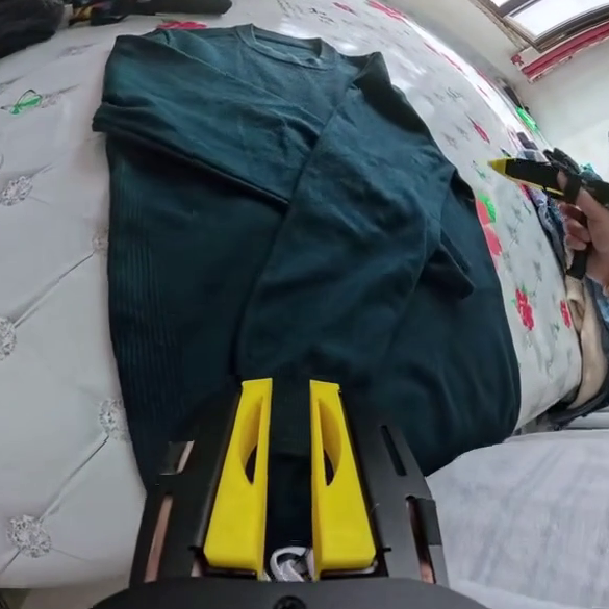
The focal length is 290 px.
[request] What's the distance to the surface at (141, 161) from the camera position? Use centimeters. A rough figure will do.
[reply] The camera is 20cm from the surface at (141, 161).
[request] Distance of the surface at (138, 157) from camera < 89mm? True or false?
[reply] False.
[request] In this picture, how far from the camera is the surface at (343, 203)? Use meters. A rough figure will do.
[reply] Its depth is about 0.27m.
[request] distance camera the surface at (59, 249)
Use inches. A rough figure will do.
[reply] Close to 7in.
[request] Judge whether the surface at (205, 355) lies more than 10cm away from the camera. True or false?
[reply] True.
